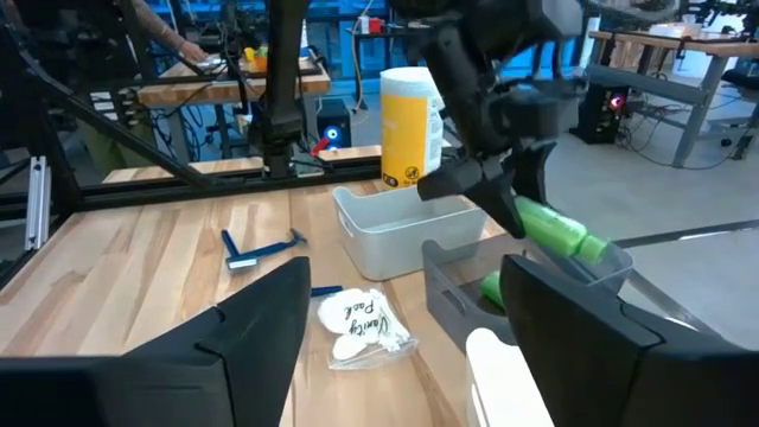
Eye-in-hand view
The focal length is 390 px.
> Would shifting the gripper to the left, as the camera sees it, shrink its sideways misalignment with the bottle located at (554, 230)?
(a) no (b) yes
(a)
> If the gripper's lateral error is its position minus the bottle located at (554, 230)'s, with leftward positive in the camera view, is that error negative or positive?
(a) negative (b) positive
(b)
